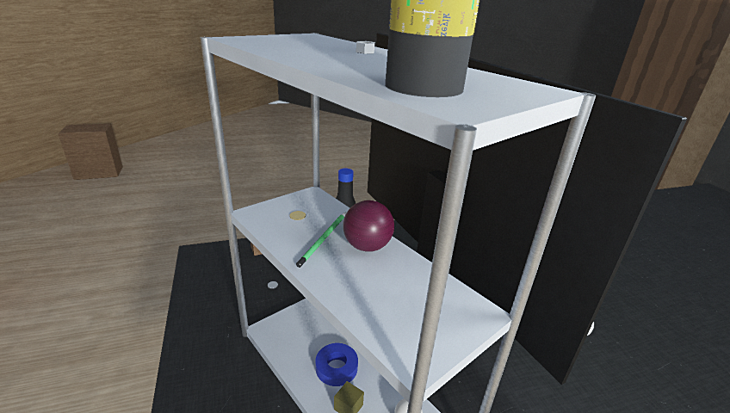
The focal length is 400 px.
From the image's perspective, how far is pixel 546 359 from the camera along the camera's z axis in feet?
1.846

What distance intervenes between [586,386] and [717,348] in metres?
0.310

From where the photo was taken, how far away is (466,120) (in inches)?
9.34

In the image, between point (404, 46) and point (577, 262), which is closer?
point (404, 46)

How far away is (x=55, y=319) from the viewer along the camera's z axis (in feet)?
5.718

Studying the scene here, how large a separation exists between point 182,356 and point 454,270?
0.494m

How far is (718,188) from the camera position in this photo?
1392 millimetres

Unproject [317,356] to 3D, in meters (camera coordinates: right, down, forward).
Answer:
(-0.077, 0.243, 0.644)

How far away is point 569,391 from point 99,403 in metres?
1.545

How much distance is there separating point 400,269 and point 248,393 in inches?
13.14

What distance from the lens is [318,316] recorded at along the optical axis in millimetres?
747

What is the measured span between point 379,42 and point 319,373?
0.643 metres

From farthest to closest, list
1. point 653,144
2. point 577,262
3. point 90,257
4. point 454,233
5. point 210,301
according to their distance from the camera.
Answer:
point 90,257 > point 210,301 > point 577,262 > point 653,144 > point 454,233

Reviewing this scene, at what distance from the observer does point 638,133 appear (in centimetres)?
39.8

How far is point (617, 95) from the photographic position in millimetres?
2388

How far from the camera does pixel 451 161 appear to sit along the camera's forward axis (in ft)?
0.762

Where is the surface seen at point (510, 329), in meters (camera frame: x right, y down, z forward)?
(0.159, 0.135, 0.436)

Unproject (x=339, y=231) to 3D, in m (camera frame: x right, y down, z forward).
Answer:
(-0.036, 0.035, 0.564)

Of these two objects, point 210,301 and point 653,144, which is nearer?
point 653,144

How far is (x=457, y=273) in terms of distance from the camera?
71.9cm

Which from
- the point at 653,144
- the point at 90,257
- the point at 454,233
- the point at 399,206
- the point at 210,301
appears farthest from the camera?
the point at 90,257

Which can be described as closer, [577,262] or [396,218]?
[577,262]

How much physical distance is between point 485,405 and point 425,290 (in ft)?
0.582
